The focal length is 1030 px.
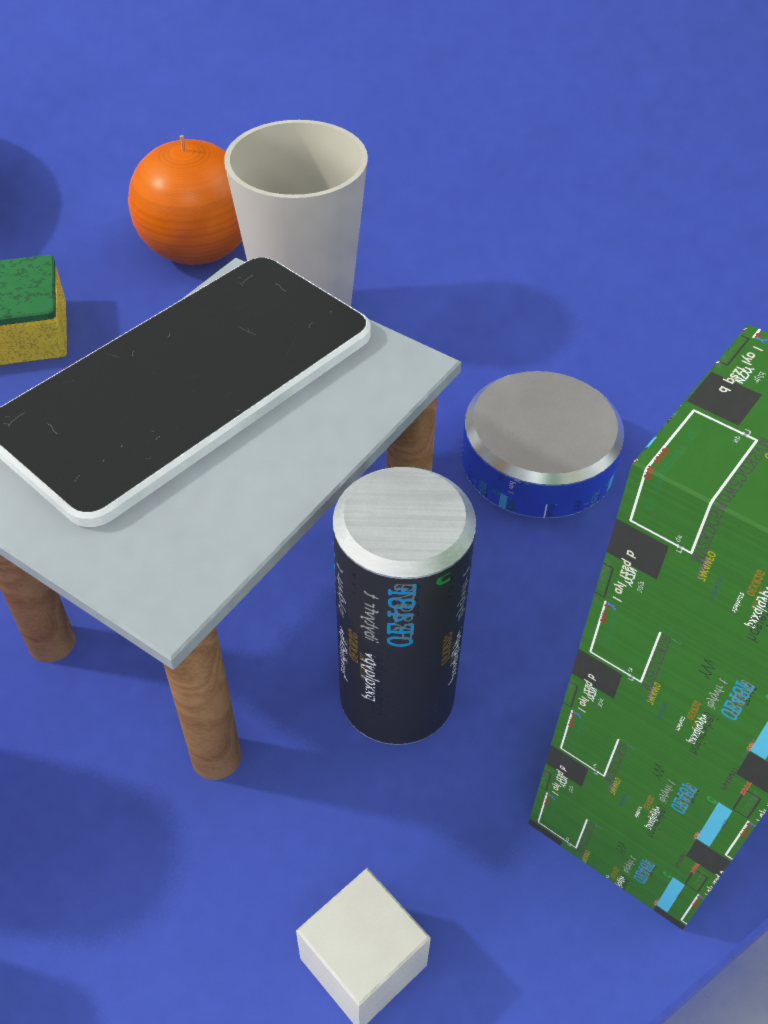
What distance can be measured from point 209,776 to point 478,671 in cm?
13.4

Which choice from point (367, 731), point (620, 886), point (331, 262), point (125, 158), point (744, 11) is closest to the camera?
point (620, 886)

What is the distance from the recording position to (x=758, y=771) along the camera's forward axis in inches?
12.50

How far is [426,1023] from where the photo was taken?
1.287 feet

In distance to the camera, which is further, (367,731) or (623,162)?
(623,162)

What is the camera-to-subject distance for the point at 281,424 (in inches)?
16.95

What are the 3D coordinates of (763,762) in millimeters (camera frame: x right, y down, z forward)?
(115, 76, 313)

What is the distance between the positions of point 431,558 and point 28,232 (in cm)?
48.1

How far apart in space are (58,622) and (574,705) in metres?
0.25

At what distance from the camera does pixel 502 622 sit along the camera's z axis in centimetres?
51.0

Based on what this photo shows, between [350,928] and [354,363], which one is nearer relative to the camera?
[350,928]

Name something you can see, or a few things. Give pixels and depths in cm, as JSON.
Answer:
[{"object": "can", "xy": [541, 444], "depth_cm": 54.0}, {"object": "cup", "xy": [301, 220], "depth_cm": 55.5}]

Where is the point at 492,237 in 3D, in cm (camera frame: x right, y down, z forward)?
(7.5, -19.0, 71.5)

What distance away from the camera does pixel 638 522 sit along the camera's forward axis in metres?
0.28

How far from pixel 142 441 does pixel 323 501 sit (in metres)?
0.08

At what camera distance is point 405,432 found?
46.5 cm

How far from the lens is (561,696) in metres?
0.48

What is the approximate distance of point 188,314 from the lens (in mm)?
463
